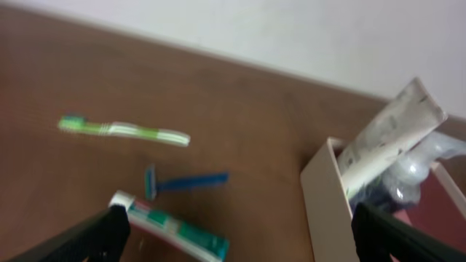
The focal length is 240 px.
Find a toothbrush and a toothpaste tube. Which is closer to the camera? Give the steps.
Toothbrush: pixel (71, 124), depth ≈ 34.7 cm
Toothpaste tube: pixel (204, 246), depth ≈ 27.6 cm
Comparison: 27.6 < 34.7
Closer: toothpaste tube
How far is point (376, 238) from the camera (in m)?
0.074
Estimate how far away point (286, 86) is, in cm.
57.8
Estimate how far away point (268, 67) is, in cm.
62.5
